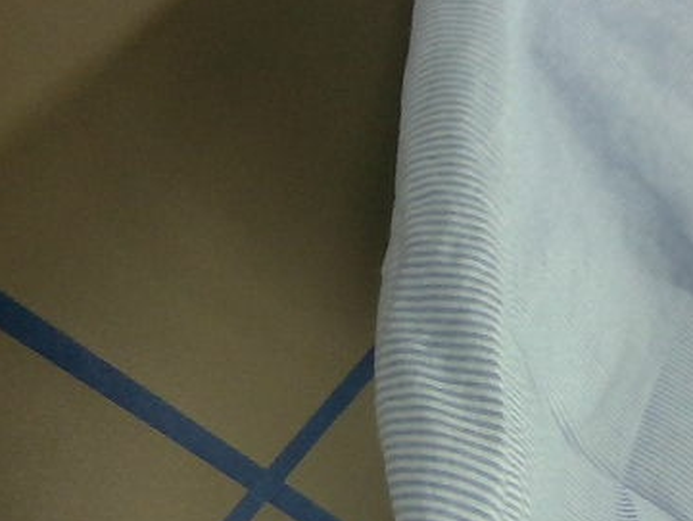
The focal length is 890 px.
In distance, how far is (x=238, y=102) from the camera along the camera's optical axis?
28.9 cm

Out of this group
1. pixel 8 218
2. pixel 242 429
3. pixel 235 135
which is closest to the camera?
pixel 8 218

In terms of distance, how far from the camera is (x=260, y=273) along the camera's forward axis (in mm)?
308

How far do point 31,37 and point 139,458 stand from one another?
139 mm

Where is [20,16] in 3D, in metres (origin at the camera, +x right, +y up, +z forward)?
(-0.091, 0.068, 0.258)

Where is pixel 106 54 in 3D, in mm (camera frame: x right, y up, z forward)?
(-71, 61, 270)

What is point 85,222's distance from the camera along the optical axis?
27.9cm

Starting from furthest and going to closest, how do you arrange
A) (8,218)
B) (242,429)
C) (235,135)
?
(242,429) → (235,135) → (8,218)

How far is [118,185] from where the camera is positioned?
28.1 cm

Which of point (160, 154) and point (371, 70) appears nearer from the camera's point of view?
point (160, 154)

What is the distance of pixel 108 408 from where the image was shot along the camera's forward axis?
296mm

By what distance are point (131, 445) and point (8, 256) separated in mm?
76

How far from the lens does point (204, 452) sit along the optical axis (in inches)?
12.44

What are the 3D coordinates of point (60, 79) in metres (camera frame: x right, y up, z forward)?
(-0.083, 0.052, 0.267)

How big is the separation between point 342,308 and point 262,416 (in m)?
0.049

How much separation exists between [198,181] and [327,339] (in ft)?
0.251

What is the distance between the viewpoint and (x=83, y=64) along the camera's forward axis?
26.8cm

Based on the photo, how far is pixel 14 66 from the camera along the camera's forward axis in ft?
0.854

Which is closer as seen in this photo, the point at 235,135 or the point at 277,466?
the point at 235,135

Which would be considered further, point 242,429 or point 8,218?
point 242,429

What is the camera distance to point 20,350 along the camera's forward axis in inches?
10.96

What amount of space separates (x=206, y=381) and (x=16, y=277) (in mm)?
72
